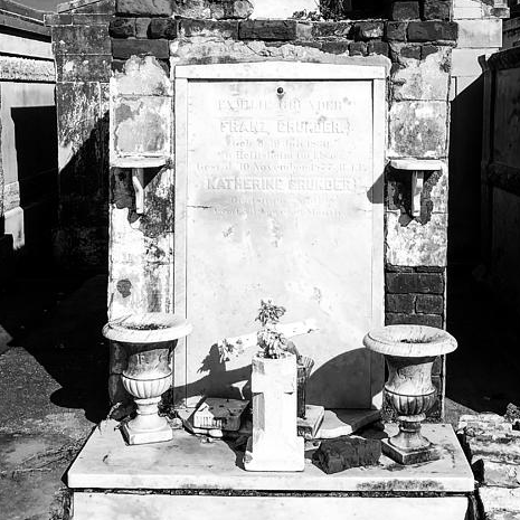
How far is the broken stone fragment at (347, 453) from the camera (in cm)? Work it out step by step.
Endpoints: (313, 459), (381, 447)
True size ≈ 39.9 cm
Size in the image = √((381 - 313)² + (459 - 447)²) = 69 px
Focal length ≈ 750 px
Depth = focal length × true size / size in the image = 750 × 39.9 / 69 = 433.7 cm
